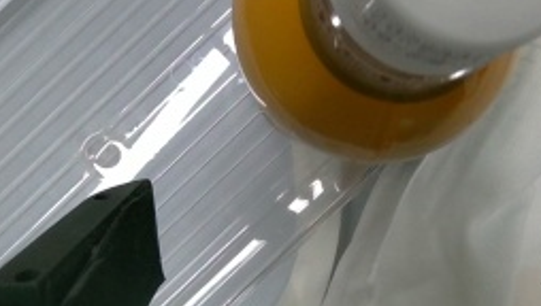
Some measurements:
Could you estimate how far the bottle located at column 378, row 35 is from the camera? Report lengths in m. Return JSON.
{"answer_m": 0.060}
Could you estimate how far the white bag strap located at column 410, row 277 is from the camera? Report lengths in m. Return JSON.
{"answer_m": 0.185}
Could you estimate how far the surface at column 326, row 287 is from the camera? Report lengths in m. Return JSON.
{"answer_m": 0.194}
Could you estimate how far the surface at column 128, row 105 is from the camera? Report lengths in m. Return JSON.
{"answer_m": 0.220}
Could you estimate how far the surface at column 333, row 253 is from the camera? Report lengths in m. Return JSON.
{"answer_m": 0.207}
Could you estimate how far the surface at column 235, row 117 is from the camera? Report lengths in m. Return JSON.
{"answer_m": 0.221}
